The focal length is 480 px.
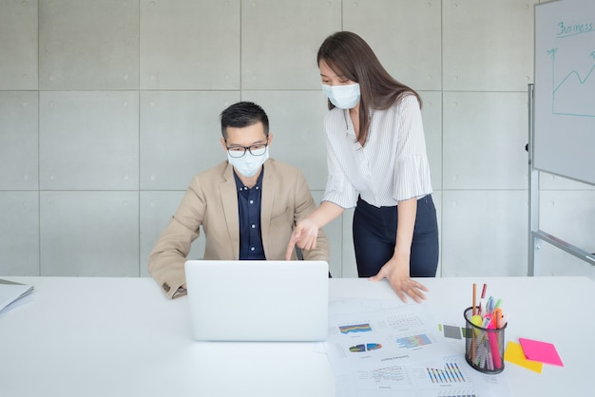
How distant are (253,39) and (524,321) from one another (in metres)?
2.41

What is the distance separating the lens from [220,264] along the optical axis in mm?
1083

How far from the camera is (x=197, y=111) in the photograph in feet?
10.1

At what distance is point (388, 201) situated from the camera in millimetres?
1809

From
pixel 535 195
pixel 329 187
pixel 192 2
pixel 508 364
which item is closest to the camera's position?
pixel 508 364

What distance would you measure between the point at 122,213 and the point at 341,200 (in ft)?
6.28

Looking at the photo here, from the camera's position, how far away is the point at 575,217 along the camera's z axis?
126 inches

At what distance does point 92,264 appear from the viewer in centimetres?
320

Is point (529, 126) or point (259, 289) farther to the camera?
point (529, 126)

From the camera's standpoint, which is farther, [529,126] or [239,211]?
[529,126]

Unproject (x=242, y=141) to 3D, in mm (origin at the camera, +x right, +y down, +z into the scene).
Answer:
(-205, -212, 1788)

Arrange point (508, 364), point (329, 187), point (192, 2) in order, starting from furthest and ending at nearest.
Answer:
point (192, 2) > point (329, 187) > point (508, 364)

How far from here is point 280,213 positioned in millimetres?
2023

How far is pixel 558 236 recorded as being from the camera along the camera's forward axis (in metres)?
3.24

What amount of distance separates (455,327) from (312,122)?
209 centimetres

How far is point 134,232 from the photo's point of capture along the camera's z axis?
10.4 ft

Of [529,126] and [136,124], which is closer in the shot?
[529,126]

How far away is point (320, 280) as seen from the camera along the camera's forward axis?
1.08 m

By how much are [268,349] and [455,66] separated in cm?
257

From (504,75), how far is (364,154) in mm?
1874

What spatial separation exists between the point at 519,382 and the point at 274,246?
1.20 metres

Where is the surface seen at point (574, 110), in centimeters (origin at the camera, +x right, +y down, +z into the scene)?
(124, -39, 213)

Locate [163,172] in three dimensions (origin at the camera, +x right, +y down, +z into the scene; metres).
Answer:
(-0.88, -0.17, 3.12)
